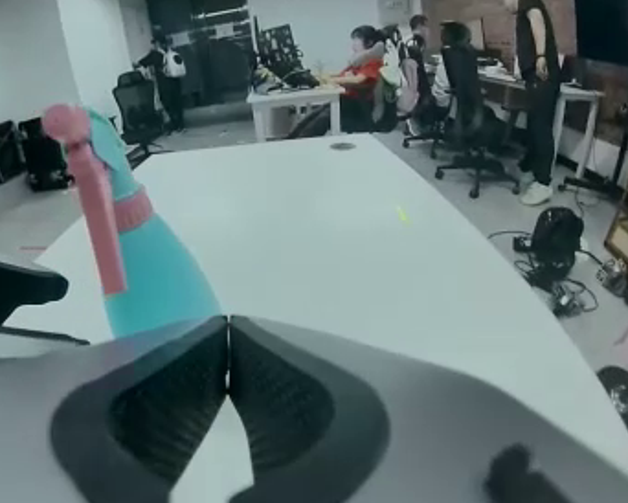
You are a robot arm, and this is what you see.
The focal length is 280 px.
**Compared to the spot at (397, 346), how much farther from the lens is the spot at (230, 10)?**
About 10.5 feet

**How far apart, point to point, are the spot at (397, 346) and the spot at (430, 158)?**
About 9.4 feet

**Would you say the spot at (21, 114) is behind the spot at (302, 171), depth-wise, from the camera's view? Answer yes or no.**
Yes

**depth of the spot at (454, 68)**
About 5.5 feet

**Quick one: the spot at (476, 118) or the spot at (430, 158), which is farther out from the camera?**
The spot at (430, 158)

